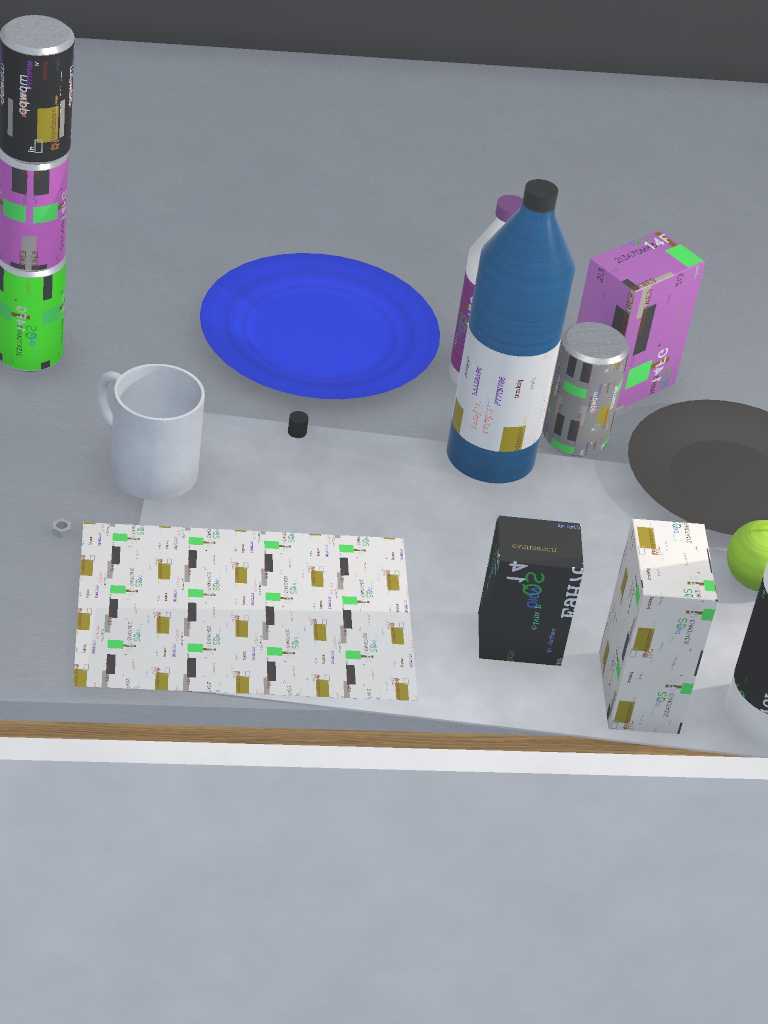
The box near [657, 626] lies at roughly 196 centimetres from the camera.
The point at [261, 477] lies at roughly 224 centimetres from the camera.
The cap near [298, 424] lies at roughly 228 centimetres from the camera.
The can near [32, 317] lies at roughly 228 centimetres from the camera.
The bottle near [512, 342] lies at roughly 217 centimetres from the camera.
